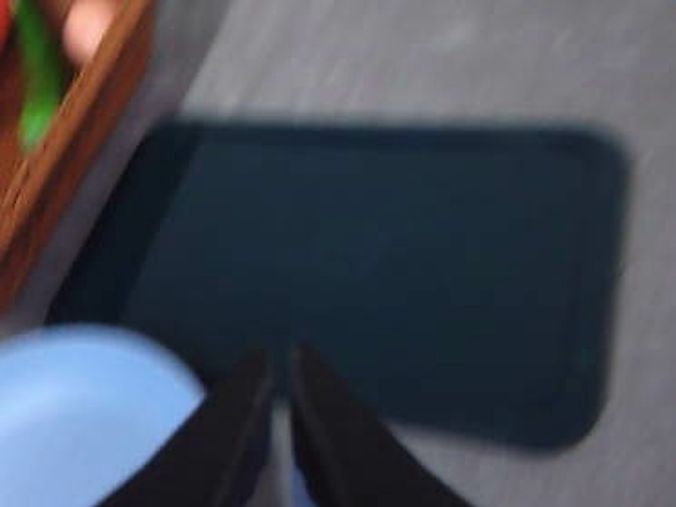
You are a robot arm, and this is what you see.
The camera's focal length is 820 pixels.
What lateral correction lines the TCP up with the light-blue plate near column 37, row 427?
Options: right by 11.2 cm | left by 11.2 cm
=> left by 11.2 cm
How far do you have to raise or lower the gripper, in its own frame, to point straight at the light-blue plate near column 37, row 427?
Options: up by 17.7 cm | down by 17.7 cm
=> down by 17.7 cm
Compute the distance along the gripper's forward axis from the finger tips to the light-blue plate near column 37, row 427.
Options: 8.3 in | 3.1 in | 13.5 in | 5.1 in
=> 8.3 in
